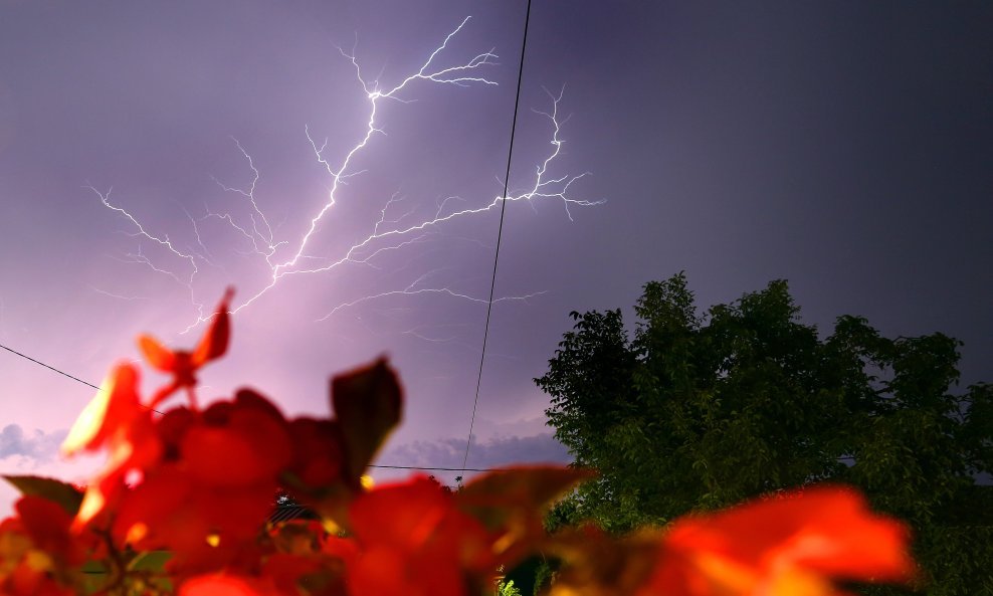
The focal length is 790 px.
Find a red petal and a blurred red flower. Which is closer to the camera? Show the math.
Red petal: pixel (106, 411), depth ~ 17.7 cm
Blurred red flower: pixel (189, 359), depth ~ 19.8 cm
Comparison: 17.7 < 19.8
Closer: red petal
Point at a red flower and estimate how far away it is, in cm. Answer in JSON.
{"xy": [782, 548], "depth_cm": 12.3}
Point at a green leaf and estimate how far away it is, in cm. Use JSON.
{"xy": [366, 412], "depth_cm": 17.3}
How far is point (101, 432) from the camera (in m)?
0.178
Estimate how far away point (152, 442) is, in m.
0.179
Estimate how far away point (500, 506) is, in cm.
16.2
